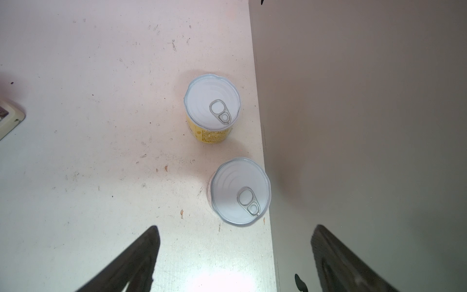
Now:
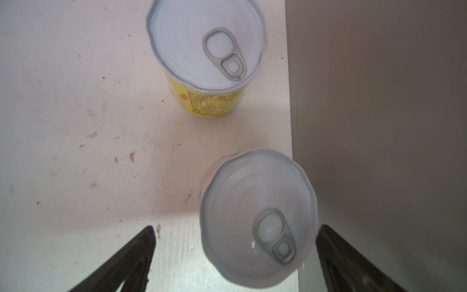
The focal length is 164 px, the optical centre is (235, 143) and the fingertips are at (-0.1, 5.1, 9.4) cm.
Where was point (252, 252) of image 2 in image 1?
[237, 209]
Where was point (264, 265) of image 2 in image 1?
[244, 216]
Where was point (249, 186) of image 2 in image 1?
[234, 176]
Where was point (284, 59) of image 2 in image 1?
[256, 106]
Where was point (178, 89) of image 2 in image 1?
[197, 129]
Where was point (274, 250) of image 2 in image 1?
[248, 209]
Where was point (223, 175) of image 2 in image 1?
[220, 171]
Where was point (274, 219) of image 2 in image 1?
[248, 193]
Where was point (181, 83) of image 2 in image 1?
[198, 126]
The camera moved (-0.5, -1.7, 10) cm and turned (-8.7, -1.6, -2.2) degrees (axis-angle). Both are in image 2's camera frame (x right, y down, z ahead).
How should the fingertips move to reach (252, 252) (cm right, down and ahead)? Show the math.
Same point in image 1: (237, 209)
Lens distortion: small
With the camera's turn undone = (237, 209) rotated by (8.7, 1.6, 2.2) degrees = (239, 182)
Parallax in y = 182 - 252 = -70 px
Pixels from centre = 182 - 143 = 39 px
Depth = (focal length * move down - pixels from centre * move ahead) / parallax = (164 * (-1.7) - 39 * 10) / (-70) = (-278.8 - 390) / (-70) = -668.8 / (-70) = 9.6 cm
Right of the camera ~ 1.0 cm
Down from the camera ~ 6.0 cm
From the fingertips = (right, down, depth) - fingertips = (1.0, 6.0, 9.6) - (-0.1, 5.1, 9.4) = (1.1, 0.9, 0.2) cm
Is that point where the fingertips would close? yes
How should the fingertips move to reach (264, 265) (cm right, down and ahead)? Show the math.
Same point in image 1: (244, 216)
Lens distortion: small
With the camera's turn undone = (244, 216) rotated by (8.7, 1.6, 2.2) degrees = (246, 188)
Parallax in y = 188 - 265 = -77 px
Pixels from centre = 188 - 143 = 45 px
Depth = (focal length * move down - pixels from centre * move ahead) / parallax = (164 * (-1.7) - 45 * 10) / (-77) = (-278.8 - 450) / (-77) = -728.8 / (-77) = 9.5 cm
Right of the camera ~ 1.7 cm
Down from the camera ~ 6.6 cm
From the fingertips = (right, down, depth) - fingertips = (1.7, 6.6, 9.5) - (-0.1, 5.1, 9.4) = (1.8, 1.5, 0.1) cm
Is that point where the fingertips would close? maybe
